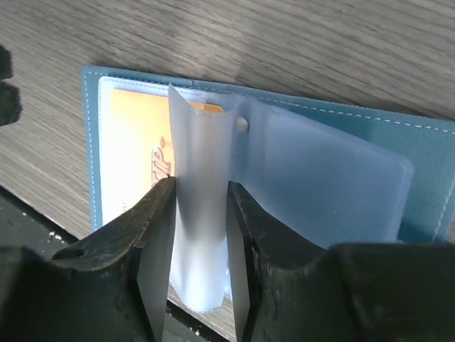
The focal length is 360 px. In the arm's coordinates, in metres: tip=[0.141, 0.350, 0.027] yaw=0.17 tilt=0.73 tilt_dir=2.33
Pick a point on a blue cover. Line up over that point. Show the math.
Blue cover: pixel (438, 142)
Where the gripper would land: (197, 189)
Offset right in the image ≈ 0.084 m
Offset up in the image ≈ 0.027 m
Image right, in the arm's axes = (cos(yaw), sin(yaw)) = (cos(0.17), sin(0.17)) = (0.986, 0.169)
Image up, in the arm's axes = (-sin(yaw), cos(yaw)) = (-0.169, 0.986)
Move = offset right * image right + offset up * image up = 0.084 * (0.986, 0.169) + 0.027 * (-0.169, 0.986) = (0.078, 0.041) m
Goal = tip + move = (0.141, 0.350) + (0.078, 0.041) = (0.219, 0.391) m
Length of the move = sqrt(0.078^2 + 0.041^2) = 0.088 m
Lined up to begin with (within 0.02 m)? 0.088 >= 0.02, so no
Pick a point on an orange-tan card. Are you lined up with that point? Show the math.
Orange-tan card: pixel (136, 128)
Where the gripper would land: (197, 189)
Offset right in the image ≈ -0.035 m
Offset up in the image ≈ 0.020 m
Image right, in the arm's axes = (cos(yaw), sin(yaw)) = (cos(0.17), sin(0.17)) = (0.986, 0.169)
Image up, in the arm's axes = (-sin(yaw), cos(yaw)) = (-0.169, 0.986)
Move = offset right * image right + offset up * image up = -0.035 * (0.986, 0.169) + 0.020 * (-0.169, 0.986) = (-0.038, 0.014) m
Goal = tip + move = (0.141, 0.350) + (-0.038, 0.014) = (0.103, 0.364) m
Length of the move = sqrt((-0.038)^2 + 0.014^2) = 0.040 m
Lined up (within 0.02 m)? 0.040 >= 0.02, so no
